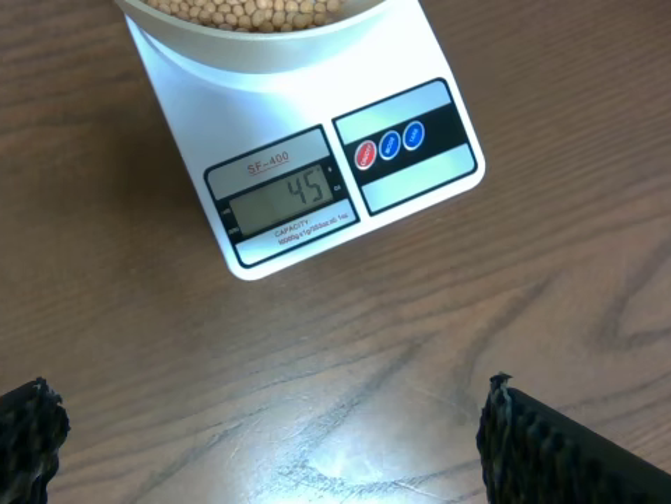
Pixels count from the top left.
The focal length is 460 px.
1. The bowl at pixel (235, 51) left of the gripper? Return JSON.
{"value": true}
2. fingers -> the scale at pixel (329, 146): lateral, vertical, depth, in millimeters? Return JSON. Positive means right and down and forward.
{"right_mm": 29, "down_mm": -18, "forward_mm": 167}
